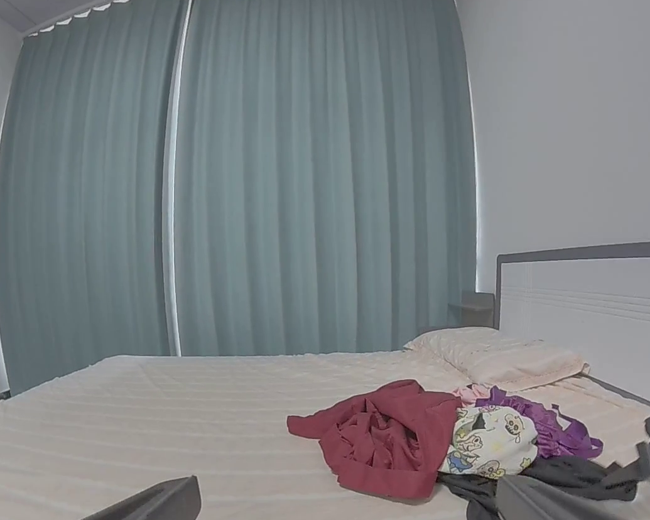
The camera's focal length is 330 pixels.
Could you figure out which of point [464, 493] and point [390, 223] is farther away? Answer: Point [390, 223]
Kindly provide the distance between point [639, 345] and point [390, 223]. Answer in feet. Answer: 4.5 feet
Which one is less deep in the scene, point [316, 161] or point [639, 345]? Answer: Point [639, 345]
